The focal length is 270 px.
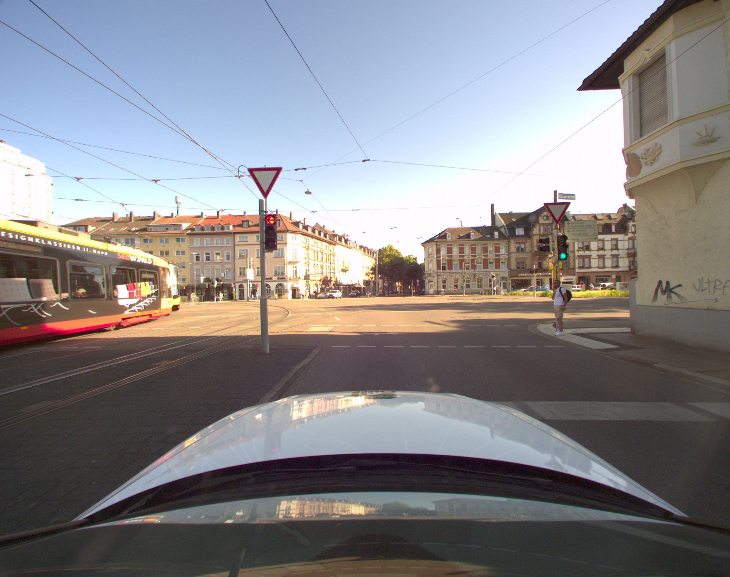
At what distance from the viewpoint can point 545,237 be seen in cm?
925

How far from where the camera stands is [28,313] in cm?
703

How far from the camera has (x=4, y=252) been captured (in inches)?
259

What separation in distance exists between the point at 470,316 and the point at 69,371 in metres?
13.8

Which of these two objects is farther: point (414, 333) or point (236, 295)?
point (236, 295)

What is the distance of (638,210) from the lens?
24.5ft

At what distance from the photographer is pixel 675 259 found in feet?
21.6

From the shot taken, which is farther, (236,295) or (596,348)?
(236,295)

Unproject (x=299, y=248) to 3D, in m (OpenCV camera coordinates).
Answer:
(-15.36, -8.24, 59.36)

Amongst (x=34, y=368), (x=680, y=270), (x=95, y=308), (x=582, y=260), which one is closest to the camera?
(x=34, y=368)

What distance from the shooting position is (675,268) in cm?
658

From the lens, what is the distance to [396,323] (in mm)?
11366

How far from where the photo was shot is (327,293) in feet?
196

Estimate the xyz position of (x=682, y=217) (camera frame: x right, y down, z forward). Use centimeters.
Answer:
(733, -161, 641)

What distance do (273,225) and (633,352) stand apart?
27.7 ft

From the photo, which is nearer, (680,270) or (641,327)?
(680,270)

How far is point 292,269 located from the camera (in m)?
58.4

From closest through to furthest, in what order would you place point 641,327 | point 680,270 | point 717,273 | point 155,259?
point 717,273 < point 680,270 < point 641,327 < point 155,259

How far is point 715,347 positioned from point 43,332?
16344 mm

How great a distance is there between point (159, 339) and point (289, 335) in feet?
13.1

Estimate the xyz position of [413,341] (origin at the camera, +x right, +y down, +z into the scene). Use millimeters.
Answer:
(1208, 1513, 7622)

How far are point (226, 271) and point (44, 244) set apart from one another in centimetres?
5547

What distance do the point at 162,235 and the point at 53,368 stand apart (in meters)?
66.2
